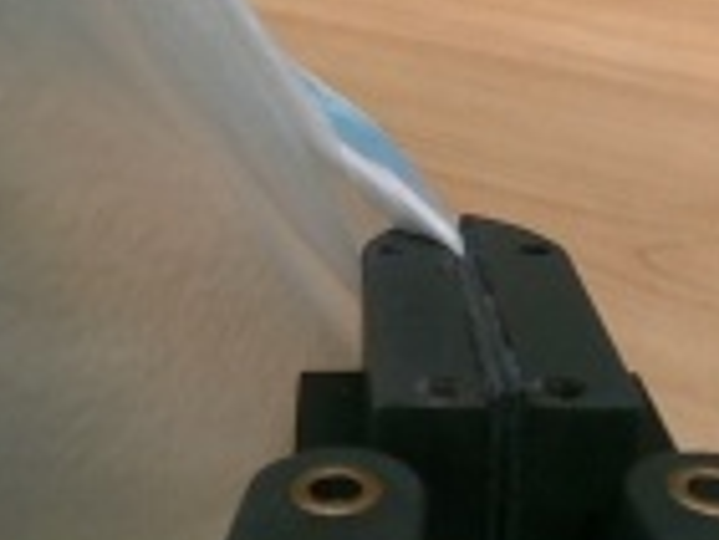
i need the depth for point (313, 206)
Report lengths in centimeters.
Roughly 13.7 centimeters.
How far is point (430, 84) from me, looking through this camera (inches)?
Roughly 12.0 inches.
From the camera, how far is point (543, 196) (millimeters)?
Roughly 271 millimeters.
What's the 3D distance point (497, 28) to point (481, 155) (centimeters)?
Roughly 4.9 centimeters.
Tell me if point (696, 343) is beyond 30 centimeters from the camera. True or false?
False.
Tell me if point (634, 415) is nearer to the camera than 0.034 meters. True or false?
False.
